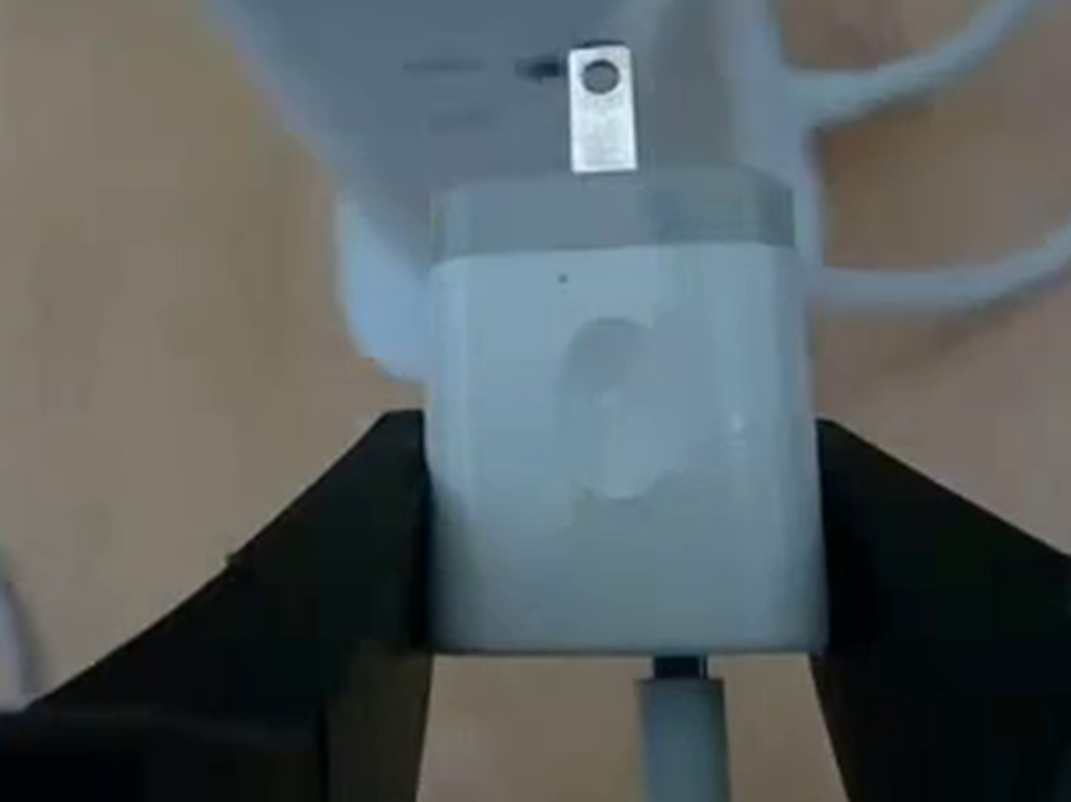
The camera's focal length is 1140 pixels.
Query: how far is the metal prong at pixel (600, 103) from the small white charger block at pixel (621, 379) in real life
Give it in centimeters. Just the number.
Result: 2.7
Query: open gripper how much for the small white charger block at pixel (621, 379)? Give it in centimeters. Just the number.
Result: 3.0
